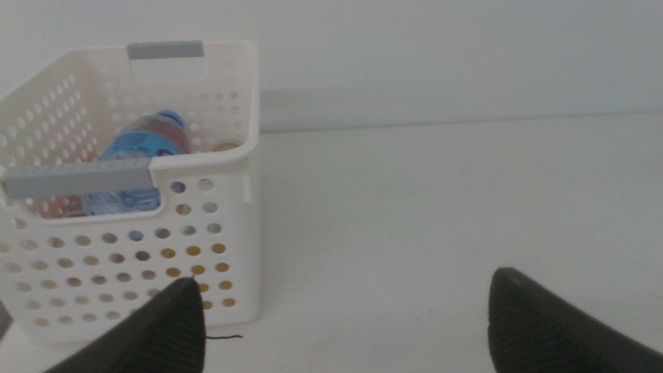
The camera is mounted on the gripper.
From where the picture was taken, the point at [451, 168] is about 53.8 centimeters away.
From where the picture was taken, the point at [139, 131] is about 39.7 centimeters away.
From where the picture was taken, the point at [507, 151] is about 56.8 centimeters away.
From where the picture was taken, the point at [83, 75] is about 45.9 centimeters away.
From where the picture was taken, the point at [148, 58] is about 46.4 centimeters away.
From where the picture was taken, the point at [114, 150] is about 37.6 centimeters away.
